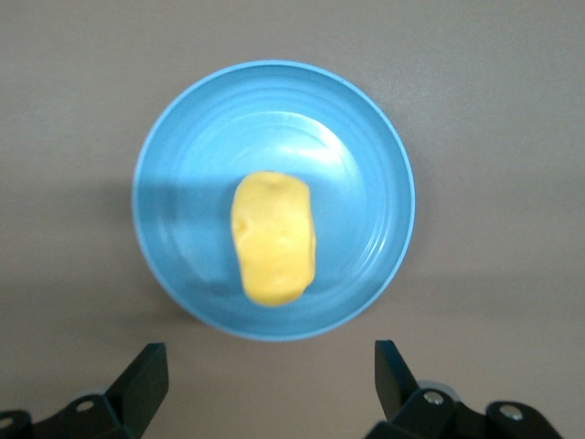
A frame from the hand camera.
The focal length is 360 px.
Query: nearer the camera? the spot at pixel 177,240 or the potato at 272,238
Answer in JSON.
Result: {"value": "potato at 272,238"}
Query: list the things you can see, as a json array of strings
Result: ["blue plate", "yellow lumpy object", "black gripper fingers", "grey-beige surface"]
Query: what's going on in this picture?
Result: a smooth yellow lump, maybe a potato, sits on a blue plate on a plain greyish surface, with two black gripper fingers at the bottom edge.
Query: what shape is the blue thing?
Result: it's round, like a circle.
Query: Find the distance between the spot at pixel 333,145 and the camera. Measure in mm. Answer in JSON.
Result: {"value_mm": 252}
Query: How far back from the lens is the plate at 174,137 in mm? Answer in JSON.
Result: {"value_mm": 248}
